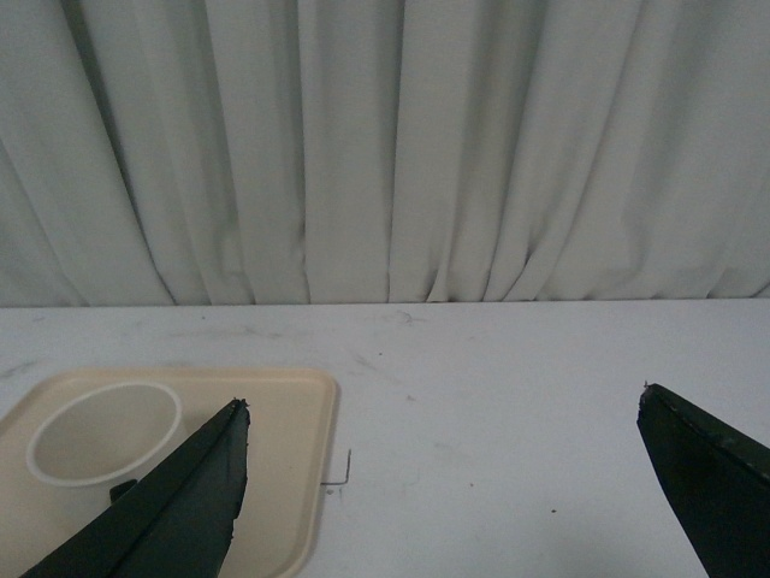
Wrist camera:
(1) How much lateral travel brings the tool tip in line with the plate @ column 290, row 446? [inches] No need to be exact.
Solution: 4 in to the left.
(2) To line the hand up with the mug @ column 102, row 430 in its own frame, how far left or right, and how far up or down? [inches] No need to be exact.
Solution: 9 in to the left / 8 in down.
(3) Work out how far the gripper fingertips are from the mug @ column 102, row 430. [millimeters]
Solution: Roughly 366 mm.
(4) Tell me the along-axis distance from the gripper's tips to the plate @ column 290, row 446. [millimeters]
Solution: Approx. 228 mm.
